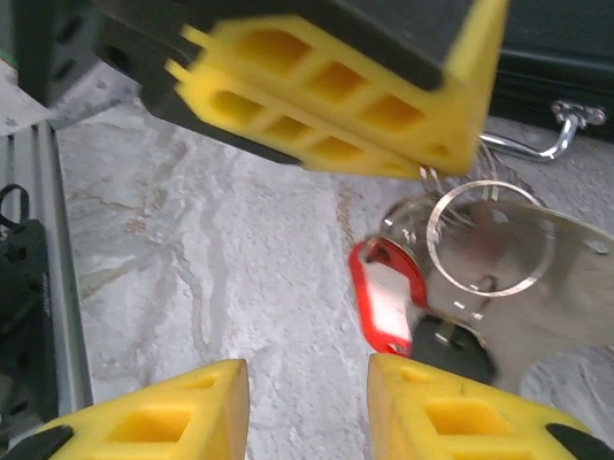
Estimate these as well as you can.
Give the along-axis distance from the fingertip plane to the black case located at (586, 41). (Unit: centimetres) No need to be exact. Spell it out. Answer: Twenty-seven centimetres
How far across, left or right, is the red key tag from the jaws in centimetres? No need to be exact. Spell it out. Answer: Right by two centimetres
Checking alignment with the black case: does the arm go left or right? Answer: Right
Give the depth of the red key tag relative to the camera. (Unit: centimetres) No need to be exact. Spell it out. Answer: Twelve centimetres
